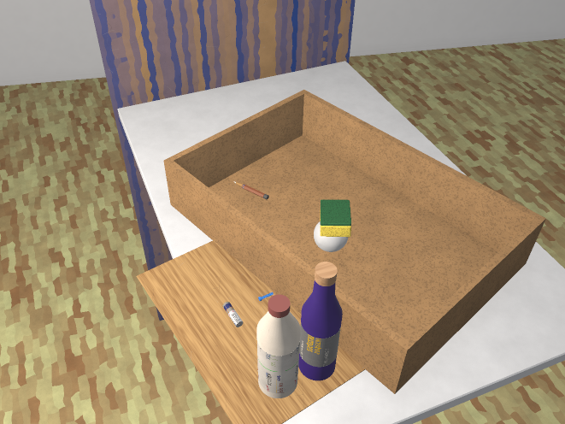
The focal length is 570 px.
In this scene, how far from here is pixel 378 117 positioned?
4.803ft

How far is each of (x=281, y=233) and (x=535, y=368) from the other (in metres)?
0.506

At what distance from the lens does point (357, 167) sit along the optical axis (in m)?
1.303

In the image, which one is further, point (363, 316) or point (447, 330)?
point (447, 330)

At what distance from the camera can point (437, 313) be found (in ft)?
2.829

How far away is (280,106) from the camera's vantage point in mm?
1281

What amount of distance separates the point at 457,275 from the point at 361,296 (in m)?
0.192

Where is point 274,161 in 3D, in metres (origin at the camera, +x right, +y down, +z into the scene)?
(-0.018, -0.118, 1.320)

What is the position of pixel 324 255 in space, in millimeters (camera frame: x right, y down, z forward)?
(81, 84, 1105)

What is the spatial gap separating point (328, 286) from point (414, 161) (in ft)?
1.597

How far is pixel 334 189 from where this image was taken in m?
1.249

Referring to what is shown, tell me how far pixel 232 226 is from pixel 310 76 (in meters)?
0.731

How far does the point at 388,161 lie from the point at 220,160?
36.1 centimetres

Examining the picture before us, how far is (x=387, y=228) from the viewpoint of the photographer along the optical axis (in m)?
1.161

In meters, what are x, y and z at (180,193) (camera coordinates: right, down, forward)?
(-0.206, -0.037, 1.141)

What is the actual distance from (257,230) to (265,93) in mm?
662

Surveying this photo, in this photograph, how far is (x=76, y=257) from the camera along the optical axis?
7.653 ft

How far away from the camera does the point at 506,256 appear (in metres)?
0.951

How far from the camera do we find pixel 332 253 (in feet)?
3.636
